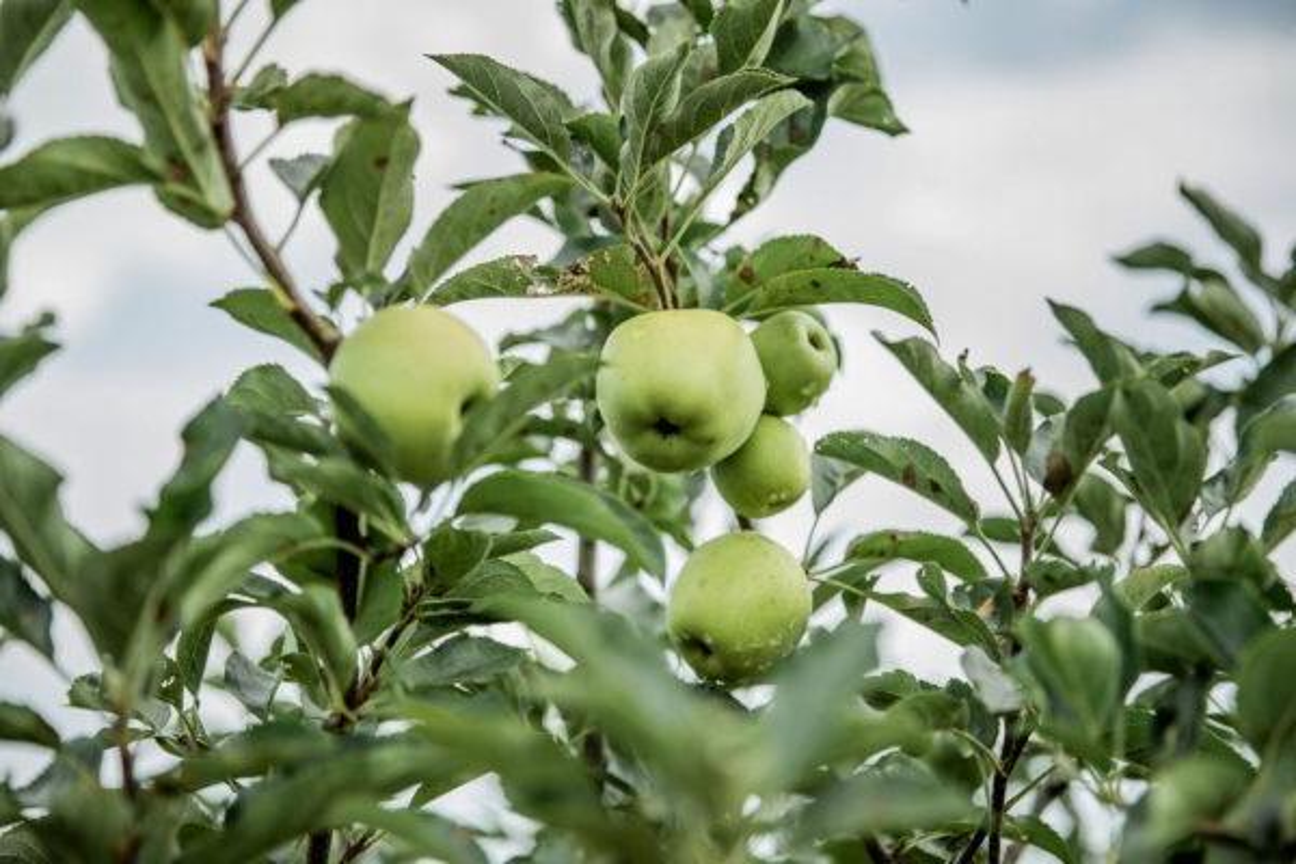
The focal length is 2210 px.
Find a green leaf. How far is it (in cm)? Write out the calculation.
Position in the image: (569, 510)
Endpoints: (478, 482), (664, 551)
Size in pixels = sqrt((664 - 478)^2 + (551 - 482)^2) = 198 px
Real size: about 8.0 cm
Depth = focal length * real size / size in pixels = 2210 * 8.0 / 198 = 89.3 cm
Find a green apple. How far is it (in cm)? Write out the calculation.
Position in the image: (415, 383)
Endpoints: (398, 307), (437, 480)
Size in pixels = sqrt((437 - 398)^2 + (480 - 307)^2) = 177 px
Real size: about 7.1 cm
Depth = focal length * real size / size in pixels = 2210 * 7.1 / 177 = 88.6 cm
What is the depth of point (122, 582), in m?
0.81
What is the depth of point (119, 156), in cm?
87.0
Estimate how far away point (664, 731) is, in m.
0.71
